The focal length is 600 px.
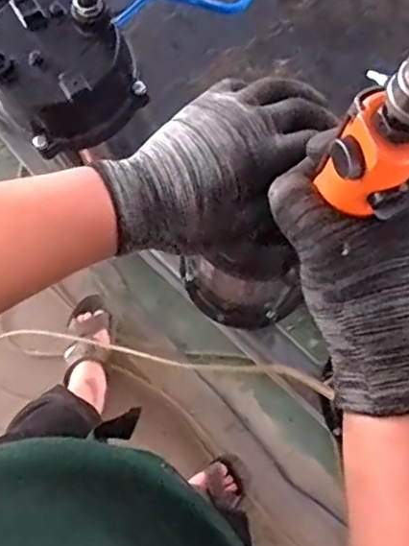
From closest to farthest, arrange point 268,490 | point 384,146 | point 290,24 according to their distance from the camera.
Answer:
point 384,146 → point 290,24 → point 268,490

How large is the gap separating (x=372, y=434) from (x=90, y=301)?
3.878ft

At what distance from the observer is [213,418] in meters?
1.447

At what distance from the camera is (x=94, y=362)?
1365 millimetres

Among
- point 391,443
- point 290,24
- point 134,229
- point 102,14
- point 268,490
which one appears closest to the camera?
point 391,443

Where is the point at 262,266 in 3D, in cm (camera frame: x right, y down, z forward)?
(4.3, -0.5, 44.2)

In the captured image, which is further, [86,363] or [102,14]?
[86,363]

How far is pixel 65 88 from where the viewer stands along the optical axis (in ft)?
1.481

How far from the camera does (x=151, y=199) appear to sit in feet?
1.244

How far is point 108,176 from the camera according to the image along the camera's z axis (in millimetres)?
386

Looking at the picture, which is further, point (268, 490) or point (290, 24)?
point (268, 490)

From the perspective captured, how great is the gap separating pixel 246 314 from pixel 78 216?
32.5cm

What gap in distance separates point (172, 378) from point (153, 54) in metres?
0.899

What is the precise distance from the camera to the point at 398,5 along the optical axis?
29.20 inches

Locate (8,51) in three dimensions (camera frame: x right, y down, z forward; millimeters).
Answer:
(-154, -174, 464)

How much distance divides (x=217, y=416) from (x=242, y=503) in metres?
0.197

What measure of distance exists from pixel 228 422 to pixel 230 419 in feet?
0.034

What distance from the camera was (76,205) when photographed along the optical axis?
13.80 inches

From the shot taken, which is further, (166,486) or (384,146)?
(166,486)

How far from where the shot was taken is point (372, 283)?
29.6cm

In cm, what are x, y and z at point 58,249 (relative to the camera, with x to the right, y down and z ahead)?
(-8.4, -1.4, 34.6)

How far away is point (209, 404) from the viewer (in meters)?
1.450

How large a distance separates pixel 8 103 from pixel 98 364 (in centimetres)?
96.6
